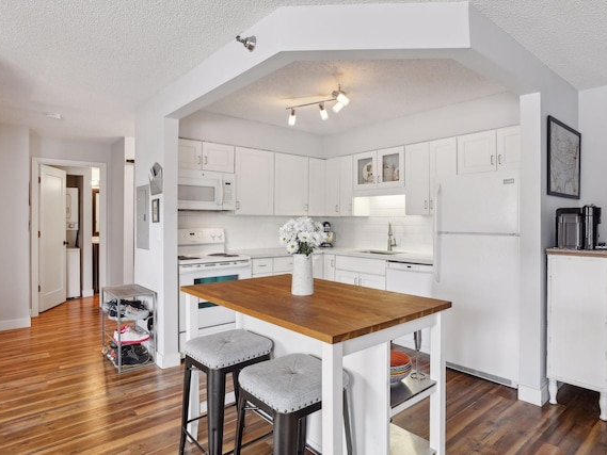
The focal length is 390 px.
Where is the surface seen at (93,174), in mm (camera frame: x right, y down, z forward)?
(-3946, -1002, 7374)

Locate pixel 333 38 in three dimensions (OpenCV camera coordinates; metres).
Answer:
(0.16, -0.99, 2.04)

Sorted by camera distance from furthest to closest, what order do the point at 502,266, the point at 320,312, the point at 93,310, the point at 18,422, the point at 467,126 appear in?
the point at 93,310 > the point at 467,126 > the point at 502,266 > the point at 18,422 > the point at 320,312

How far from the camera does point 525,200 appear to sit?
2.69 m

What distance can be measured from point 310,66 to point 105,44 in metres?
1.36

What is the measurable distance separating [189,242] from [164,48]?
7.00 ft

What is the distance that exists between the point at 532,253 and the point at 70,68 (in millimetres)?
3589

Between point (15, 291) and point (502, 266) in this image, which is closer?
point (502, 266)

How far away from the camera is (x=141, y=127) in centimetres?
380

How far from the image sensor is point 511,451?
2.11 meters

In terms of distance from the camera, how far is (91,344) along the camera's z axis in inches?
155

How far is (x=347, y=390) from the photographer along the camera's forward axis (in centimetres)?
176

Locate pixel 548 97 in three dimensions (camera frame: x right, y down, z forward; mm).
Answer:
(1770, -938, 2769)

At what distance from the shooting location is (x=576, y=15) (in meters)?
2.11

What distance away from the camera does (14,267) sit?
4.58 metres

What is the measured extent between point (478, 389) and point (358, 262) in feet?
5.66

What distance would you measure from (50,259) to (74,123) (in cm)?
224

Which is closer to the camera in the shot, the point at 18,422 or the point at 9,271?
the point at 18,422

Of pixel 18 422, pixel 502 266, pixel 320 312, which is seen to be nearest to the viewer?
pixel 320 312

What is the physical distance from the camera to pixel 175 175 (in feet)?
11.2

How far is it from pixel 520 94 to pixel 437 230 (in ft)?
3.88

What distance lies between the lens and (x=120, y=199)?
17.6 ft

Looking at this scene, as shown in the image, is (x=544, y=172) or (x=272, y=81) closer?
(x=544, y=172)
